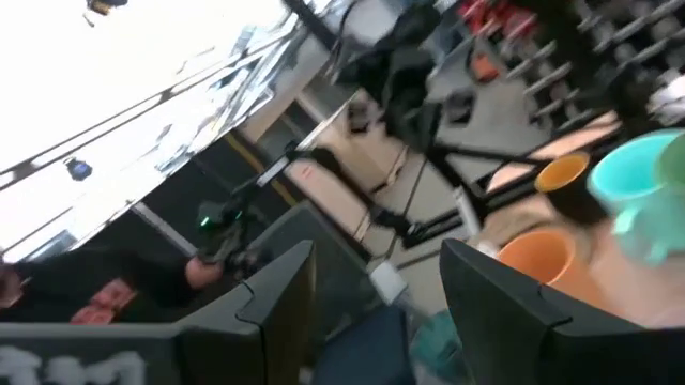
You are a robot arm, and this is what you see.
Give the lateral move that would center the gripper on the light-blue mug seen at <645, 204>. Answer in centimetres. 25.1 cm right or so.
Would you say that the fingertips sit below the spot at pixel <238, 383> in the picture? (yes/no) No.
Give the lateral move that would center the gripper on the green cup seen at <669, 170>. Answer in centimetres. 25.0 cm right or so.
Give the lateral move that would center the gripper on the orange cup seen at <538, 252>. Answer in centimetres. 18.7 cm right or so.
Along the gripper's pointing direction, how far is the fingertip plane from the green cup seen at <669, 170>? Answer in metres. Something like 0.170 m.
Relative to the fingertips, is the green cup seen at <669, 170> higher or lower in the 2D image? The green cup seen at <669, 170> is higher in the 2D image.
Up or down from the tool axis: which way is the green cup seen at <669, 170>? The gripper should go down.
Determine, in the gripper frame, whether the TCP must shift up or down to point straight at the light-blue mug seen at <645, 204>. Go down.
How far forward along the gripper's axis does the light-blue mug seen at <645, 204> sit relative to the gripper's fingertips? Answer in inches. Approximately 7.1 in.
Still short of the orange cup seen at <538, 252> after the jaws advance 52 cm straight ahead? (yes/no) No
